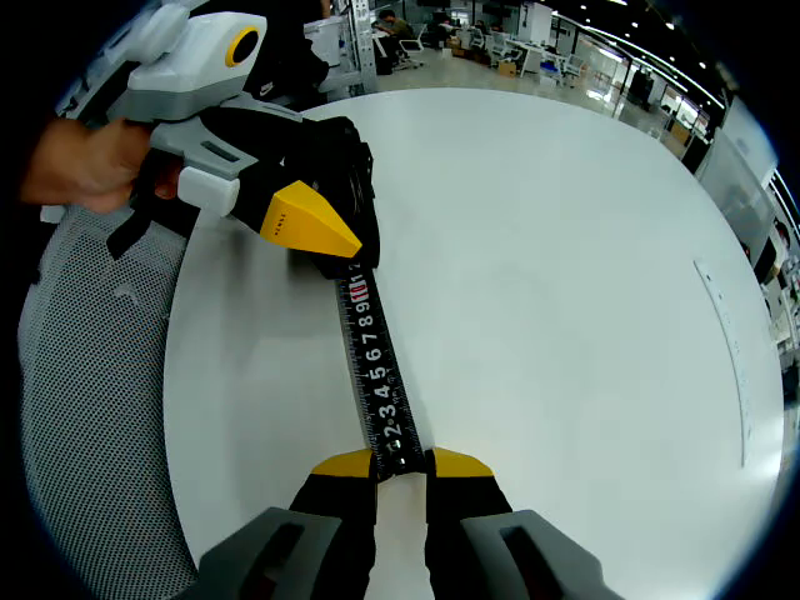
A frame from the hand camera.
> Width of the tape measure please. Report lengths in cm.
2.1 cm
> How far back from the lens is the tape measure in cm?
11.2 cm
